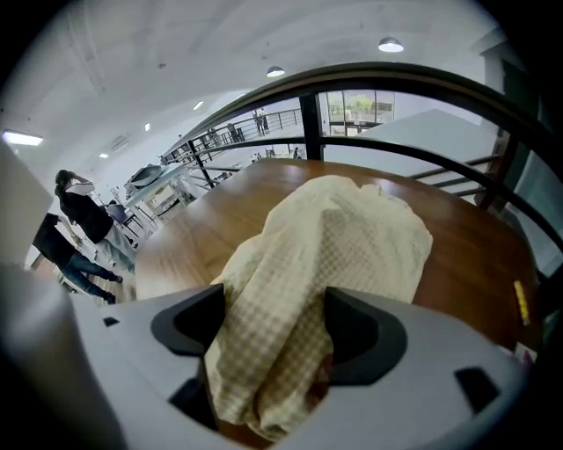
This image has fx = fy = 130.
What depth would a depth sensor at the camera report for the spot at <233, 201>? Round it. 0.33 m
The spot at <171, 289> vs the spot at <174, 254>: is the first one nearer the camera? Yes or no? Yes
Distance to the spot at <230, 206> exceeds distance to the spot at <170, 288> by how much? Round it. 0.14 m
camera distance: the spot at <230, 105> less than the spot at <162, 280>? Yes or no? No
